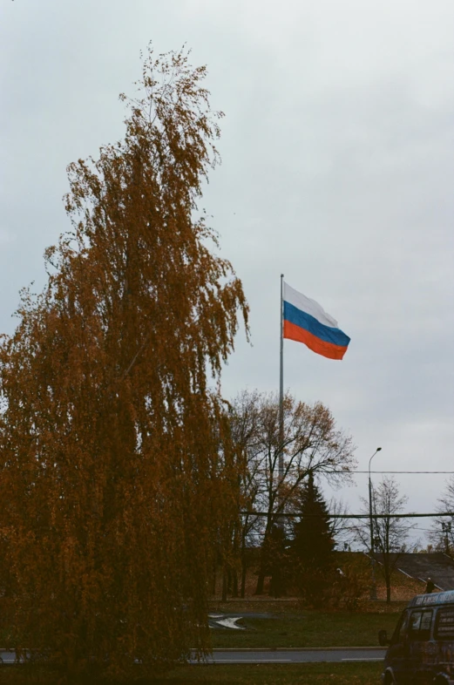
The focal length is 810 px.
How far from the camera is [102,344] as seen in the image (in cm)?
1440

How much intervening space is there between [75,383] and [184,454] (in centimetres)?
233

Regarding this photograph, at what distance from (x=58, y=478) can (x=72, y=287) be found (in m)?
3.61

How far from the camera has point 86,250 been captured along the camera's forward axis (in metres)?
15.7

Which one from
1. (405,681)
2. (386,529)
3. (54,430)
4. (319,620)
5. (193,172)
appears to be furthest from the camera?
(386,529)

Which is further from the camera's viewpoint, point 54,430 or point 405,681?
point 54,430

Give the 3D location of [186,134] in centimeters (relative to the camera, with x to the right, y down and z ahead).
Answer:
(-84, -435, 1703)

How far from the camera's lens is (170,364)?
1495 cm

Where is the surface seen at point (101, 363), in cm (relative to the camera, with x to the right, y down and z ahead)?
(-221, 38, 1434)

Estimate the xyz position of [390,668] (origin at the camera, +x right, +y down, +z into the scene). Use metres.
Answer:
(2.55, 5.06, 12.66)

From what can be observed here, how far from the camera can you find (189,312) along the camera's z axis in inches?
611

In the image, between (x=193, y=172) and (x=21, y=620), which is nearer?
(x=21, y=620)

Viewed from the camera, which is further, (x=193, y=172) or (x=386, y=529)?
(x=386, y=529)

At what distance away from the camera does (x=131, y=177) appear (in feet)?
54.3

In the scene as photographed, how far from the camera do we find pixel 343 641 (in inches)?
1015

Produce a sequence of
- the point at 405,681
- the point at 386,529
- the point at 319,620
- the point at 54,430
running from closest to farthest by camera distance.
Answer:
the point at 405,681
the point at 54,430
the point at 319,620
the point at 386,529

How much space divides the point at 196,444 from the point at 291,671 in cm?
639

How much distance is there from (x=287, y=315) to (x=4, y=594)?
24.7m

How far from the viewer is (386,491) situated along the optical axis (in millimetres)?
45438

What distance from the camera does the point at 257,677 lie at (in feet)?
53.8

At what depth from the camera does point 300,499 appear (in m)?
47.9

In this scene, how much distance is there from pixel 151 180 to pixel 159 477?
20.4 feet

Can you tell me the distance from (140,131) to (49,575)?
8.99 m
